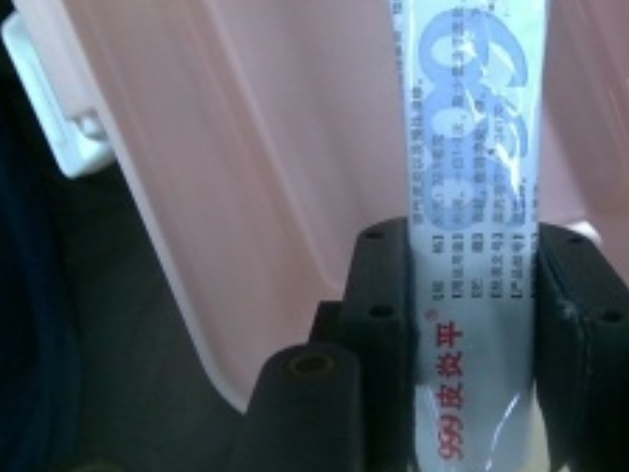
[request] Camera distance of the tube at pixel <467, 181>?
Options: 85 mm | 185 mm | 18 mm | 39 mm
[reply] 85 mm
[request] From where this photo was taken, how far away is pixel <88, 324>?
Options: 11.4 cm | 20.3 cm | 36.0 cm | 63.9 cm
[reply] 36.0 cm
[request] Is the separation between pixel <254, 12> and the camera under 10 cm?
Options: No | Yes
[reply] No
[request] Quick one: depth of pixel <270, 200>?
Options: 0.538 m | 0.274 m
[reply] 0.274 m
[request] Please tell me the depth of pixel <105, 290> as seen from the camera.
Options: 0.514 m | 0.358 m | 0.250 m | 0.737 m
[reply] 0.358 m
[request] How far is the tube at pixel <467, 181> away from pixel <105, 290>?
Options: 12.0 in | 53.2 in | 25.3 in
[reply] 12.0 in
